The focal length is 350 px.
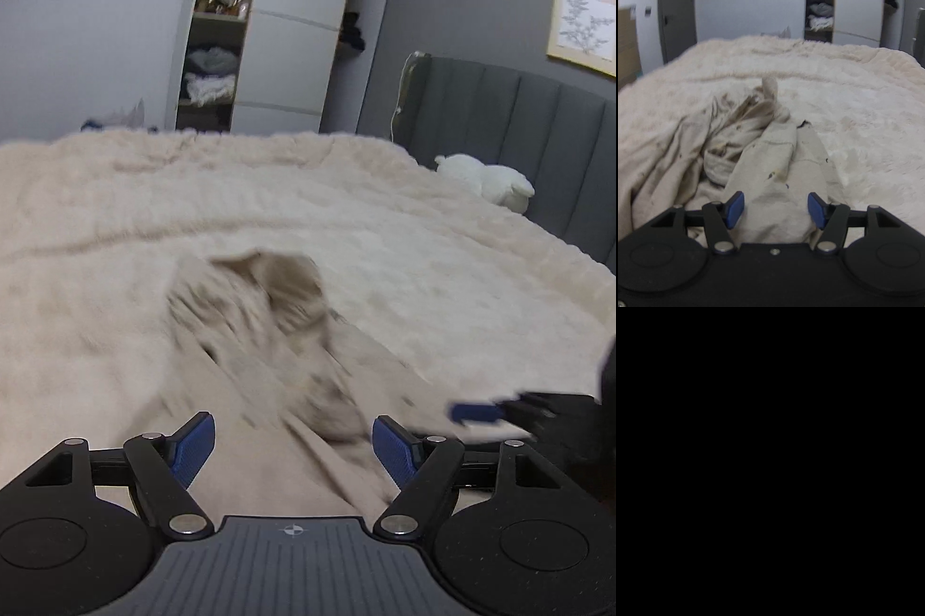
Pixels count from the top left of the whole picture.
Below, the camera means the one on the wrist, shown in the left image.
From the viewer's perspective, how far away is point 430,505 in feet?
0.209

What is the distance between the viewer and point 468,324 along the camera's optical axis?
0.534 metres

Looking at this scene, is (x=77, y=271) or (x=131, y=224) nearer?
(x=77, y=271)

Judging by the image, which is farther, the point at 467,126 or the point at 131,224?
the point at 467,126

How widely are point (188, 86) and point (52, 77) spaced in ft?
2.960

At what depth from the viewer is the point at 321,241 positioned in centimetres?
67.2

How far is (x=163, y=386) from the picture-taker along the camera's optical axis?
0.313 m

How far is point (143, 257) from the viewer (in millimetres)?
491

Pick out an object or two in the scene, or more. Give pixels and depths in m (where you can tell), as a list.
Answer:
- white plush toy [485,182]: 1.117 m
- grey padded headboard [566,156]: 0.933 m
- garment [258,341]

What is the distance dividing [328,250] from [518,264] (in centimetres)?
52.5

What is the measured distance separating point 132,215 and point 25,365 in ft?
1.280

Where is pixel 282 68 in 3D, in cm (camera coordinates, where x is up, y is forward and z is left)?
(140.2, 173.7, 13.1)

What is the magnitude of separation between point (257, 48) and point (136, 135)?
1.092 meters

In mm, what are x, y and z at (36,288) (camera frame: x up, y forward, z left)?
(36, 381, 366)

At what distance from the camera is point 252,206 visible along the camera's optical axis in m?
0.771

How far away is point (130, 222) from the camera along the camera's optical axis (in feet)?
1.830

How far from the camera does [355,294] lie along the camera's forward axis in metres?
0.539

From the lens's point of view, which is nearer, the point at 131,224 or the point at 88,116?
the point at 131,224
